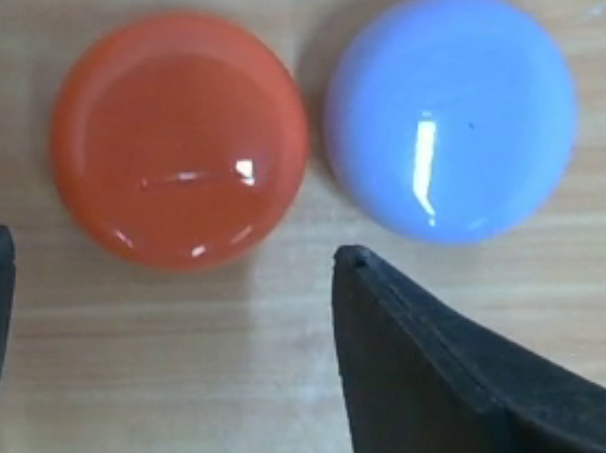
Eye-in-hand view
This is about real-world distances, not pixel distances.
[request] Judging from the image, how far is point (x=443, y=241) from point (x=100, y=91)? Tell me briefly.
[reply] Estimated: 7.4 centimetres.
[request] how far is point (x=7, y=60) from point (x=171, y=9) in real life
Tell me briefly.
[reply] Close to 3.4 centimetres.
[request] please estimate depth for point (x=171, y=9)
Tell me briefly.
[reply] Maybe 16.9 centimetres.
[request] How far does point (x=443, y=241) lie from the point of view of this shot? Tell me briefly.
[reply] Roughly 17.7 centimetres from the viewpoint.
[request] Need the closer of point (x=100, y=91) and point (x=131, y=272) to the camera. Tell me briefly.
[reply] Should be point (x=100, y=91).
[request] For this image, determine the depth of point (x=7, y=60). Tell me briefly.
[reply] Roughly 16.4 centimetres from the viewpoint.
